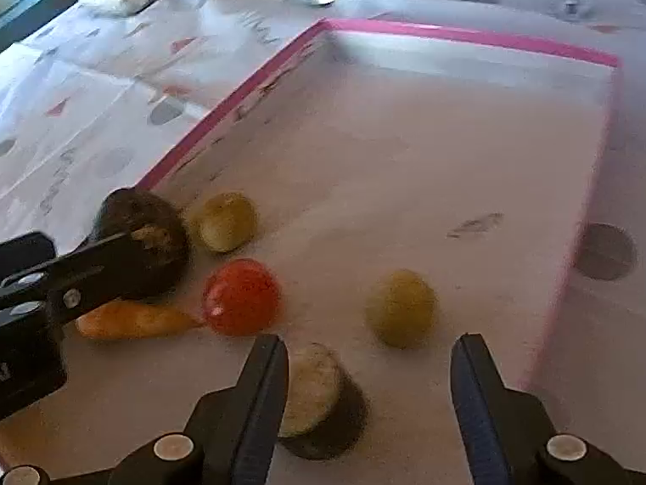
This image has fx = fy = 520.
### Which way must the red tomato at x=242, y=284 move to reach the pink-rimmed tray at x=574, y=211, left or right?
right

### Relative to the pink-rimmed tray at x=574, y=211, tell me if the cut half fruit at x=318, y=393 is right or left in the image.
left

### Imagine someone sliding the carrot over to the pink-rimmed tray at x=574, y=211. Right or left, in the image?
right

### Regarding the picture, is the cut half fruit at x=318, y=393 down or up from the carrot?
down

